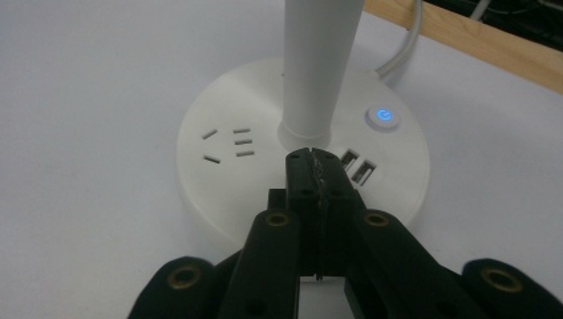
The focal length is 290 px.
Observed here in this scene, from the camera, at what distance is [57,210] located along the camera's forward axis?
5.46 inches

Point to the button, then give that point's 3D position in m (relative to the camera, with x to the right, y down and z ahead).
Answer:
(384,117), at (0.049, -0.020, 0.138)

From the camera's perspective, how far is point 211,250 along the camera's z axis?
0.131 metres

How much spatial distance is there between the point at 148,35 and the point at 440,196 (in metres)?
0.228

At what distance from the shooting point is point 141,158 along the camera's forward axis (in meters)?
0.157

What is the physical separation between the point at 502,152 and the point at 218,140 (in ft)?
0.542

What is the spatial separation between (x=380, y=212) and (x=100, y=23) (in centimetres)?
25.5

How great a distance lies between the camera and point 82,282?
122mm

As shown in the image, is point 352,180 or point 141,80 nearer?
point 352,180

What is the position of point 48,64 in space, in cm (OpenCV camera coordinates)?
(-15.9, -6.5, 19.6)

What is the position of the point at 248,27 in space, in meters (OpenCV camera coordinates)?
(-0.026, -0.105, 0.230)

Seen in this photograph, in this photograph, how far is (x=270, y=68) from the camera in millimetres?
157

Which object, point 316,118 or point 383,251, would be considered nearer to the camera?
point 383,251

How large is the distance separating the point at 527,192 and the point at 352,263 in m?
0.143

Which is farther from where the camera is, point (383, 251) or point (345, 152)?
point (345, 152)

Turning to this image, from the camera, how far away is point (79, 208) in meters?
0.140

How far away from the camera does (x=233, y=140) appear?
130 mm

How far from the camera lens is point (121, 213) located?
0.139m
